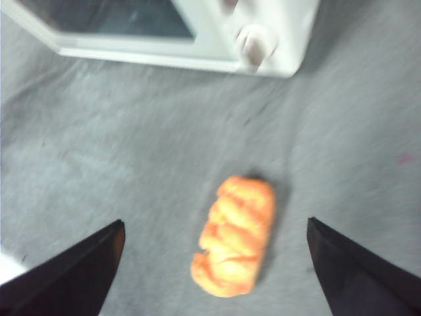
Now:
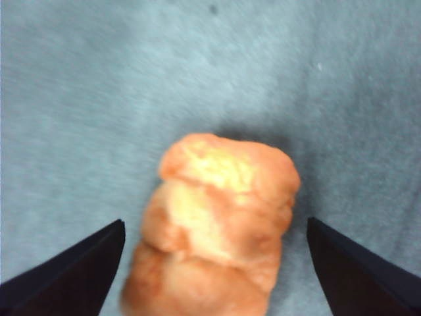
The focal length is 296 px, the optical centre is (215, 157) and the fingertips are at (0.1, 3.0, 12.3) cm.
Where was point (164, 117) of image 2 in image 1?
[222, 170]
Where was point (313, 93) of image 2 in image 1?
[292, 161]
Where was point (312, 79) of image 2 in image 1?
[292, 154]
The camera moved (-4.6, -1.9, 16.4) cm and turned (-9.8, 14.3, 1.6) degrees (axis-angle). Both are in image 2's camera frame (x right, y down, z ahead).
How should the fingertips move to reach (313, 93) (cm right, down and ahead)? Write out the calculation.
In image 1: (292, 161)
Lens distortion: small
With the camera's turn undone = (292, 161) rotated by (9.8, -14.3, -1.6) degrees = (216, 109)
Disparity in x = 216 - 313 = -97 px
Pixels from centre = 216 - 215 = 1 px
Depth = (focal length * move right - pixels from centre * move ahead) / disparity = (296 * (-4.6) - 1 * 16.4) / (-97) = (-1361.6 - 16.4) / (-97) = -1378 / (-97) = 14.2 cm
Right of the camera = (x - centre x) * depth / focal length = (313 - 215) * 14.2 / 296 = 4.7 cm
Down from the camera = (y - centre y) * depth / focal length = (93 - 157) * 14.2 / 296 = -3.1 cm
From the fingertips = (right, down, depth) - fingertips = (4.7, -3.1, 14.2) - (0.1, 3.0, 12.3) = (4.6, -6.1, 1.9) cm
Between the fingers? no
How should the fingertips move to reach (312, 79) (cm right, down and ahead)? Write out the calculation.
In image 1: (292, 154)
Lens distortion: small
With the camera's turn undone = (292, 154) rotated by (9.8, -14.3, -1.6) degrees = (216, 102)
Disparity in x = 216 - 312 = -96 px
Pixels from centre = 216 - 215 = 1 px
Depth = (focal length * move right - pixels from centre * move ahead) / disparity = (296 * (-4.6) - 1 * 16.4) / (-96) = (-1361.6 - 16.4) / (-96) = -1378 / (-96) = 14.4 cm
Right of the camera = (x - centre x) * depth / focal length = (312 - 215) * 14.4 / 296 = 4.7 cm
Down from the camera = (y - centre y) * depth / focal length = (79 - 157) * 14.4 / 296 = -3.8 cm
From the fingertips = (right, down, depth) - fingertips = (4.7, -3.8, 14.4) - (0.1, 3.0, 12.3) = (4.6, -6.8, 2.1) cm
Between the fingers? no
